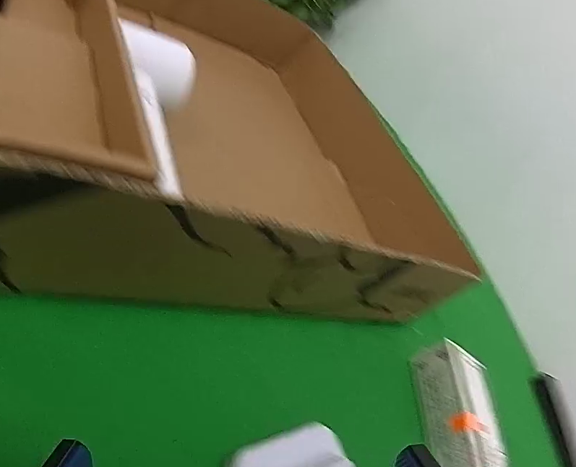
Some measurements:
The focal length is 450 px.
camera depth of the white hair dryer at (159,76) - 22.7 centimeters
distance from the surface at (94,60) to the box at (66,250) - 11.5 centimeters
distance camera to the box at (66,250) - 12.9 centimeters
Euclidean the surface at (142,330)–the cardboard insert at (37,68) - 12.5 centimeters
